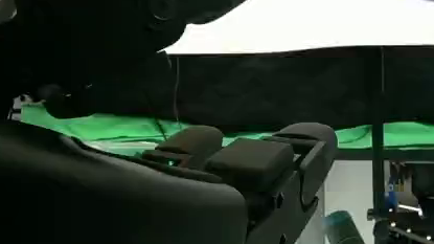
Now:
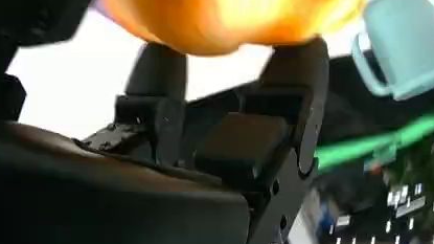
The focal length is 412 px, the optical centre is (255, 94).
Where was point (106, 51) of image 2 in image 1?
out of view
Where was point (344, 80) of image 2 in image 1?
out of view
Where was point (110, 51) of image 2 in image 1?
out of view
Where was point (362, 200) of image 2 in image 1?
out of view
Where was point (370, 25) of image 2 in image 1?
out of view
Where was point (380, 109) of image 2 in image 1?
out of view
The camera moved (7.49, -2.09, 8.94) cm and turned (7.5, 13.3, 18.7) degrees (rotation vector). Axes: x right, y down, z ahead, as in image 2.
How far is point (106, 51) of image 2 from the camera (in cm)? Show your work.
Same point in image 1: out of view, so can't triangulate
Depth: about 29.6 cm
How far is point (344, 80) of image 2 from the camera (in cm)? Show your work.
Same point in image 1: out of view, so can't triangulate
Depth: about 89.9 cm
